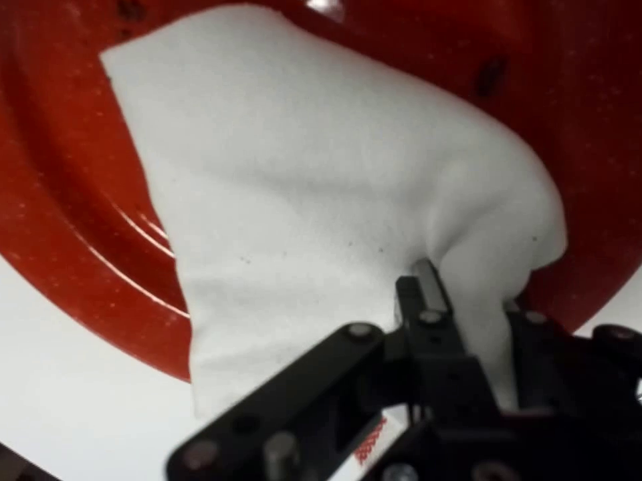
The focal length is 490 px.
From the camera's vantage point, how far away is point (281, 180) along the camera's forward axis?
16.8 cm

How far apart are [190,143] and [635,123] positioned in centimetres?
14.1

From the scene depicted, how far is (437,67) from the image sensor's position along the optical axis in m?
0.156

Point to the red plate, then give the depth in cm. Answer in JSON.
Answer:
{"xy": [628, 166], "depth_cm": 14.4}

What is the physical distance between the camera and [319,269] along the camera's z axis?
177mm

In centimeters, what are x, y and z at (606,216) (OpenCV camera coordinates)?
(9.4, -0.8, 15.5)

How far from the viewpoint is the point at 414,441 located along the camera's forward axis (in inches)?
3.49

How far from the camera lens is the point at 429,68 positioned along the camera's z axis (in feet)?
0.515

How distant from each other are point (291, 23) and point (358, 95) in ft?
0.106

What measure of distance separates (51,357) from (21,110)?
178 mm

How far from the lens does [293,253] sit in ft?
0.584

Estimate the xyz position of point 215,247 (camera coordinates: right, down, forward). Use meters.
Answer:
(-0.040, 0.003, 0.190)

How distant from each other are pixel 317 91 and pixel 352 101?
0.012 metres

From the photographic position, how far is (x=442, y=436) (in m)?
0.081

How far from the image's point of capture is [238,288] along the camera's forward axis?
0.632 feet

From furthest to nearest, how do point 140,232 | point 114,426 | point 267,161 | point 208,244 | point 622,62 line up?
point 114,426
point 140,232
point 208,244
point 267,161
point 622,62

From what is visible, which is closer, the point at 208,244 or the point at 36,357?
the point at 208,244

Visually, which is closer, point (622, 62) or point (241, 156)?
point (622, 62)
